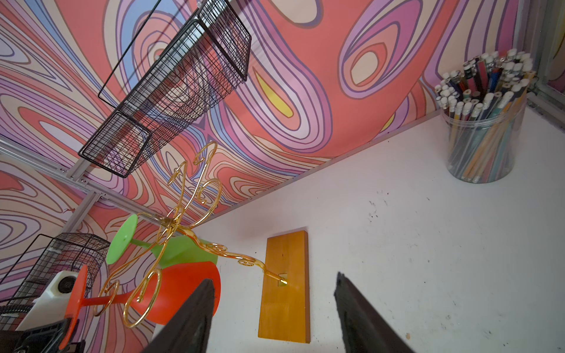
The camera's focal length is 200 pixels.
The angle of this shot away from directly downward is 52°.
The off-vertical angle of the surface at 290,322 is 88°.
